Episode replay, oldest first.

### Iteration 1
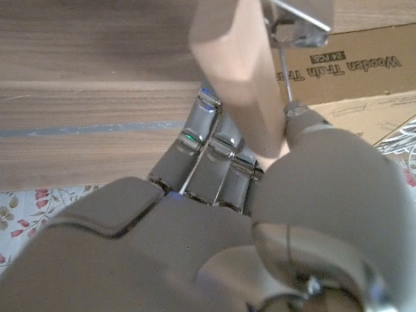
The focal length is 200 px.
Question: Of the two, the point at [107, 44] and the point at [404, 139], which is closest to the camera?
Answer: The point at [107, 44].

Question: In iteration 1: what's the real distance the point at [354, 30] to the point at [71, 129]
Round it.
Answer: 35 centimeters.

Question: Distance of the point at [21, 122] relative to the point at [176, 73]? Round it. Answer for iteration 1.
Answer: 21 centimeters.


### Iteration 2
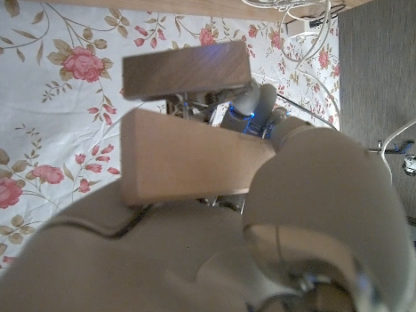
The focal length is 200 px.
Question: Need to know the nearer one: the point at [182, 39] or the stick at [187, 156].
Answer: The stick at [187, 156].

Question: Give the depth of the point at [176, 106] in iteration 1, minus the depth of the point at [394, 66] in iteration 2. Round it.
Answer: -111 centimeters.

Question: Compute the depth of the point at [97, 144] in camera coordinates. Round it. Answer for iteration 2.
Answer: 44 centimeters.

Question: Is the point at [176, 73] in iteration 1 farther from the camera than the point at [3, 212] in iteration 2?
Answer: No.

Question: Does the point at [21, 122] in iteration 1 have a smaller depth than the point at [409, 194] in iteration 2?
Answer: Yes.

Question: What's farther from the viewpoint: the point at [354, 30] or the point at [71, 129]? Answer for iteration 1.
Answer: The point at [71, 129].

